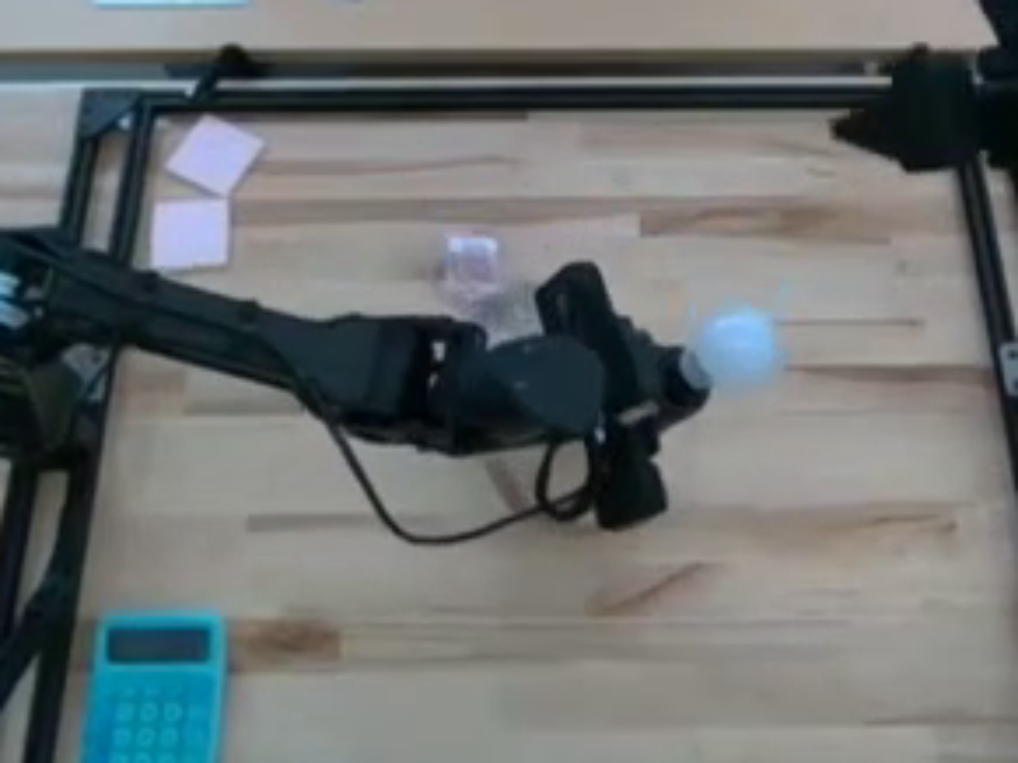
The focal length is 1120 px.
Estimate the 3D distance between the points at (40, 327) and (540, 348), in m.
0.297
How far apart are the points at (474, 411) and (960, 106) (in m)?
0.331
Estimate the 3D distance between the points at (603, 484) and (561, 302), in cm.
13.2
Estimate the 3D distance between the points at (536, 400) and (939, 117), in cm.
27.1
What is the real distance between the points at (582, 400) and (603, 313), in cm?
8.6
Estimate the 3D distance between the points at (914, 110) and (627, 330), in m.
0.243
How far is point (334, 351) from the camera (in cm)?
69.0
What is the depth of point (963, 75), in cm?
57.9
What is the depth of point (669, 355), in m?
0.838
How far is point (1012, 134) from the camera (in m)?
0.603
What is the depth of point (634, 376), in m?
0.719
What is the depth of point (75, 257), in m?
0.663
